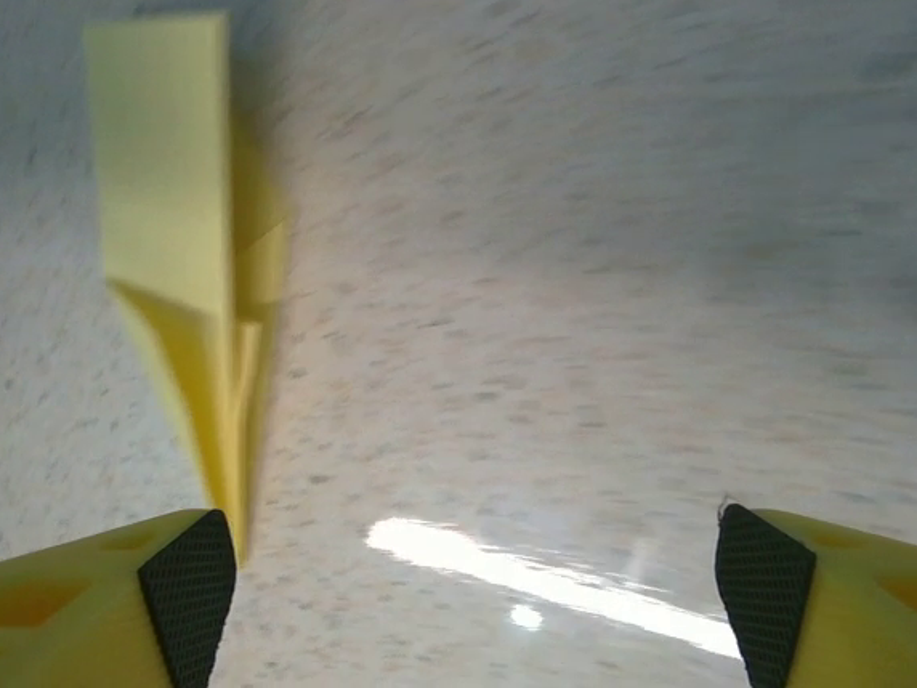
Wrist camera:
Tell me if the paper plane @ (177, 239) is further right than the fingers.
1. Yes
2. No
2
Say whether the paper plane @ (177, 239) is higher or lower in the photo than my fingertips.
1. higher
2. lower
1
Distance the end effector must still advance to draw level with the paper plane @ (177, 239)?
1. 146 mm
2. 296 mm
1
